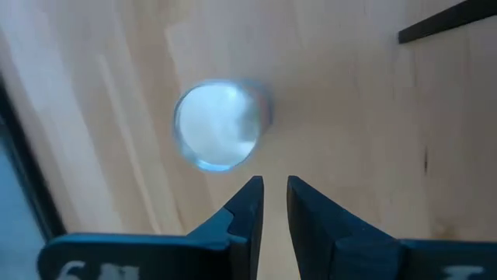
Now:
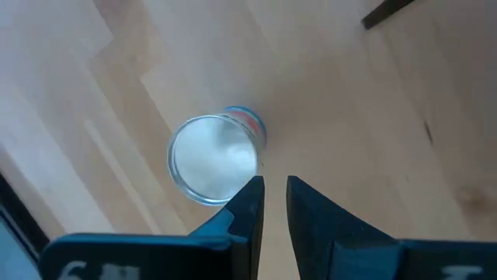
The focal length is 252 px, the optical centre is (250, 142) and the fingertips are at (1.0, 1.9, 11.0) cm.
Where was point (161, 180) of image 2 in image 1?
[161, 145]
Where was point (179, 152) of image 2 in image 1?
[186, 109]
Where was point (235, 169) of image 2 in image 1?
[236, 145]
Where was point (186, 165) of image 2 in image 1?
[190, 125]
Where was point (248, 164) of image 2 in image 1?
[248, 143]
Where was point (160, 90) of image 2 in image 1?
[181, 47]
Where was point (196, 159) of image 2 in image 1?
[201, 122]
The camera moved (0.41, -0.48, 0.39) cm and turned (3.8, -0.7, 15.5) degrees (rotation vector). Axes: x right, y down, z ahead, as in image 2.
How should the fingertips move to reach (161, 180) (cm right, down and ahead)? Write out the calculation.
Match in image 1: (161, 145)
Lens distortion: small
Without the rotation = (161, 145) rotated by (-3.8, 0.7, -15.5) degrees = (170, 185)
Disparity in x = 170 - 161 = 9 px, too small to triangulate
Depth ≈ 30.0 cm
Right of the camera = (x - centre x) * depth / focal length = (161 - 250) * 30.0 / 252 = -10.6 cm
Down from the camera = (y - centre y) * depth / focal length = (180 - 142) * 30.0 / 252 = 4.5 cm
From the fingertips = (right, down, depth) - fingertips = (-10.6, 4.5, 30.0) - (1.0, 1.9, 11.0) = (-11.6, 2.6, 19.0) cm
Between the fingers? no
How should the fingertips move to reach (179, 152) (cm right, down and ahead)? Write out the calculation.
Match in image 1: (186, 109)
Lens distortion: small
Without the rotation = (186, 109) rotated by (-3.8, 0.7, -15.5) degrees = (185, 143)
Disparity in y = 143 - 152 = -9 px, too small to triangulate
Depth ≈ 18.5 cm
Right of the camera = (x - centre x) * depth / focal length = (179 - 250) * 18.5 / 252 = -5.2 cm
Down from the camera = (y - centre y) * depth / focal length = (152 - 142) * 18.5 / 252 = 0.7 cm
From the fingertips = (right, down, depth) - fingertips = (-5.2, 0.7, 18.5) - (1.0, 1.9, 11.0) = (-6.2, -1.2, 7.5) cm
Between the fingers? no
